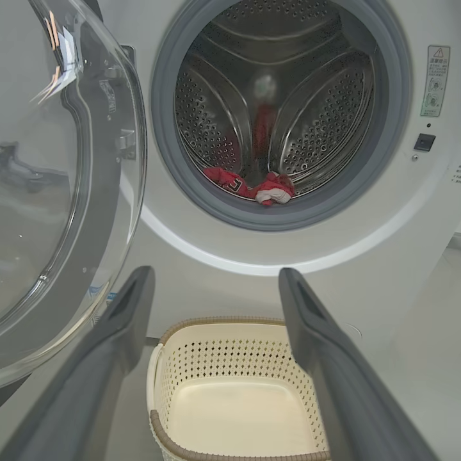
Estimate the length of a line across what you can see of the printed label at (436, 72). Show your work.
Physical size ≈ 7.5 cm
Opposite edges: (431, 116), (440, 46)
Size in pixels = √((440 − 431)² + (116 − 46)²) = 71 px
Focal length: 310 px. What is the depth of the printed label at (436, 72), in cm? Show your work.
Distance = focal length × physical size / size in pixels = 310 × 7.5 / 71 = 32.7 cm
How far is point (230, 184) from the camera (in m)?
0.517
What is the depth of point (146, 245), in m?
0.472
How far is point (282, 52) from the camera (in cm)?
61.5
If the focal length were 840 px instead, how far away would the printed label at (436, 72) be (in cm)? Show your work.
Distance = focal length × physical size / size in pixels = 840 × 7.5 / 71 = 88.7 cm
